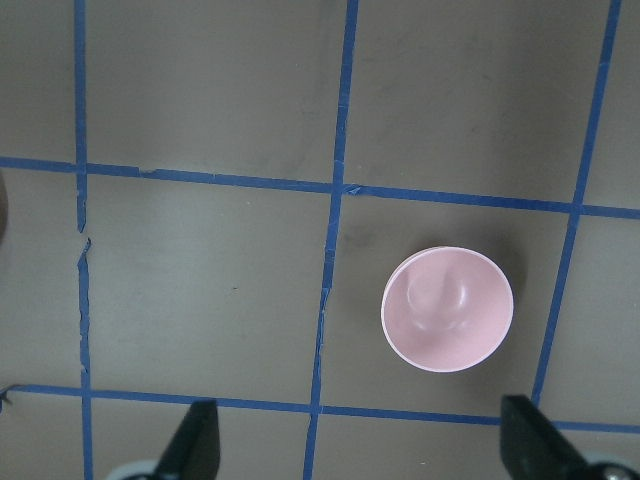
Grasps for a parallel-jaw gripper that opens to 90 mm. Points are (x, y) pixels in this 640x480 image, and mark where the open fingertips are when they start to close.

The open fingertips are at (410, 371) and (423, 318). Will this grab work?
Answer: Yes

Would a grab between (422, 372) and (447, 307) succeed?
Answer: Yes

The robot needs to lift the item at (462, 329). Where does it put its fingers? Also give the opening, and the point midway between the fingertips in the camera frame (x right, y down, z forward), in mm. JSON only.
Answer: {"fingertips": [[452, 290], [500, 257]], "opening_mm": 54, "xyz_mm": [147, 31, 440]}

